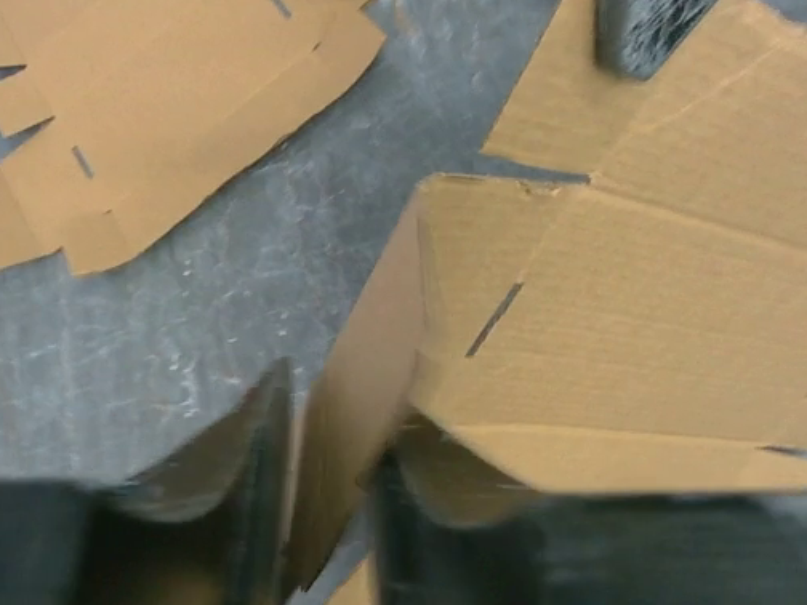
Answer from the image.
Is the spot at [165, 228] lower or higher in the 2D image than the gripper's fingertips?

higher

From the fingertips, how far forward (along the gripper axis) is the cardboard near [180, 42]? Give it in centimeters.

33.4

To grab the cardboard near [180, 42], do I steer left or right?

left

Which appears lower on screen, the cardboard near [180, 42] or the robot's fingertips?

the robot's fingertips

